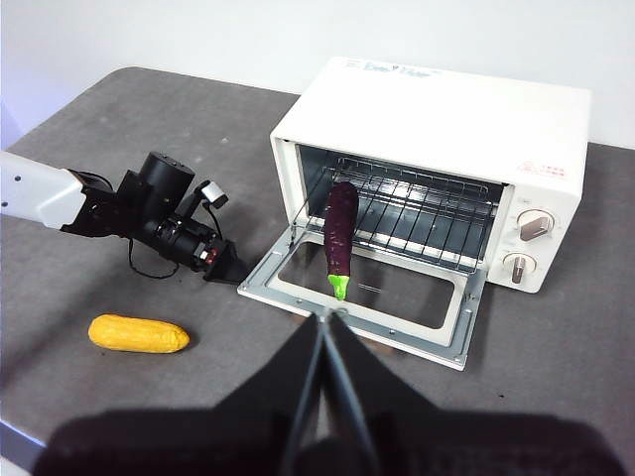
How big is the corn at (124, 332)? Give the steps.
Real span ≈ 12.7 cm
Edge pixels: (88, 329), (188, 339)
Span in the image = √((188 - 88)² + (339 - 329)²) = 100 px
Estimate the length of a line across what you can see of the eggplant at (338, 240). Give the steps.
Real span ≈ 3.7 cm
Edge pixels: (324, 238), (352, 242)
Span in the image = √((352 - 324)² + (242 - 238)²) = 28 px
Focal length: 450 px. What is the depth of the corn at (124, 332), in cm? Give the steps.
Distance from the camera = focal length × real span / span in the image = 450 × 12.7 / 100 = 57.1 cm
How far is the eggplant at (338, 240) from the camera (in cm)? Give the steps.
Distance from the camera = focal length × real span / span in the image = 450 × 3.7 / 28 = 59.5 cm
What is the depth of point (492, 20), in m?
0.715
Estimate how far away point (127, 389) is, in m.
0.561
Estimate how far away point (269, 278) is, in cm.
64.5
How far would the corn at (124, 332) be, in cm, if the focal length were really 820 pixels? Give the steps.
Distance from the camera = focal length × real span / span in the image = 820 × 12.7 / 100 = 104.1 cm
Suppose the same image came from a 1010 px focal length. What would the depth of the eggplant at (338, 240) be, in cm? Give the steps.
Distance from the camera = focal length × real span / span in the image = 1010 × 3.7 / 28 = 133.5 cm
